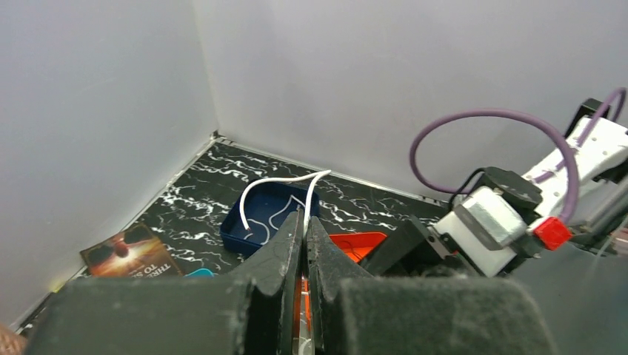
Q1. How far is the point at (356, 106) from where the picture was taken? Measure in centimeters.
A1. 78.2

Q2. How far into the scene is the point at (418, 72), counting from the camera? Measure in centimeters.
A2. 67.0

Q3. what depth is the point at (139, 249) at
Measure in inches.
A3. 28.0

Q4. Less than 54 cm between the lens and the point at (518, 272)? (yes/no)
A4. no

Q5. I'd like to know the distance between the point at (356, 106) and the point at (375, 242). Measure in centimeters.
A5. 33.0

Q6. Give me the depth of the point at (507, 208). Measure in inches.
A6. 8.9

